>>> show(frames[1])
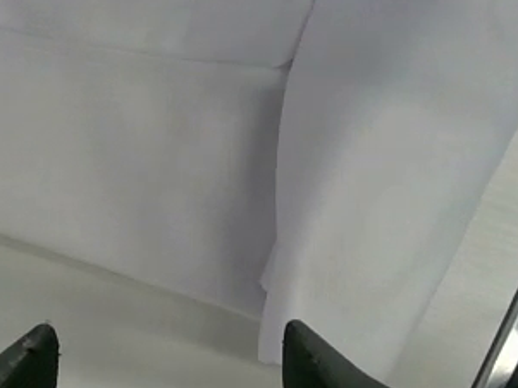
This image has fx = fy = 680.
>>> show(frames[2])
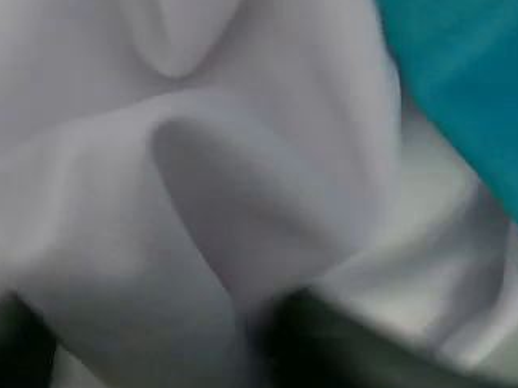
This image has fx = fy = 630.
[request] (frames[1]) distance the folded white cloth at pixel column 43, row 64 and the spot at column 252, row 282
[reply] Best guess: 10.8 cm.
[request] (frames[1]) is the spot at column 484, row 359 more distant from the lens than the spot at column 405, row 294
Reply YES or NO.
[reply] YES
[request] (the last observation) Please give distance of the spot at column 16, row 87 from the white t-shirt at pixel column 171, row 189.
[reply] roughly 3.5 cm
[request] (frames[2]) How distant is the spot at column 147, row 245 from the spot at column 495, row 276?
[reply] Estimated: 11.0 cm.
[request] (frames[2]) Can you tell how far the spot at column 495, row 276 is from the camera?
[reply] Around 17.5 cm.
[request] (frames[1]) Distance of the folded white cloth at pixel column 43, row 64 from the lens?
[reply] The folded white cloth at pixel column 43, row 64 sits about 22.8 cm away.
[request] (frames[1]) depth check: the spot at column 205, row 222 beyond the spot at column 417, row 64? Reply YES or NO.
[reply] YES
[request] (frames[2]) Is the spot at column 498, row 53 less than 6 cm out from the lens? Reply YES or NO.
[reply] NO
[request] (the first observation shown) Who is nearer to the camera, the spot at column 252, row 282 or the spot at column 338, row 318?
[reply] The spot at column 338, row 318, I think.
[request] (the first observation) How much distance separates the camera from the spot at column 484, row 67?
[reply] 21.5 cm, roughly.
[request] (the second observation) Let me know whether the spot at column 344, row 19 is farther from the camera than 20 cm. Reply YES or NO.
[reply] NO
